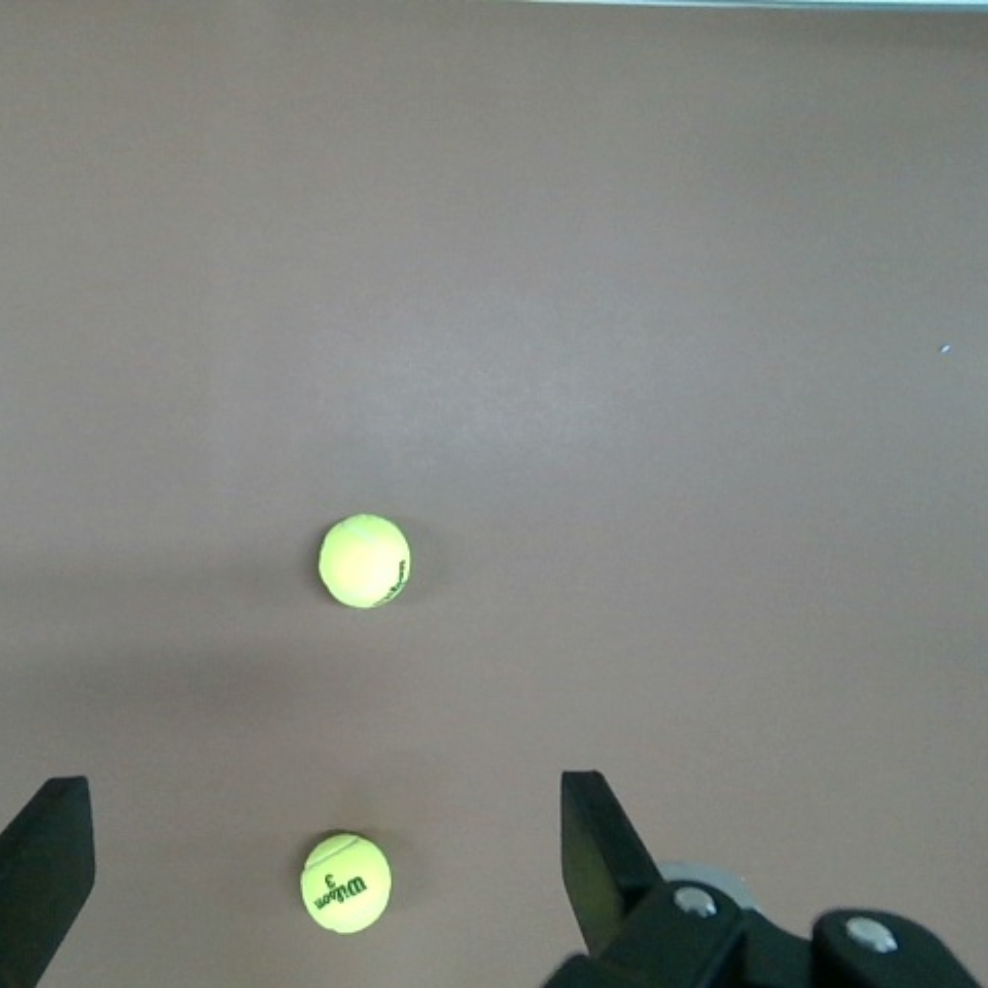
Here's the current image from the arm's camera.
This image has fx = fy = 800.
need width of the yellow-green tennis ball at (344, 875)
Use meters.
The yellow-green tennis ball at (344, 875): about 0.065m.
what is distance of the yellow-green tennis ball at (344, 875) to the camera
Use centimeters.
57.7cm, roughly.
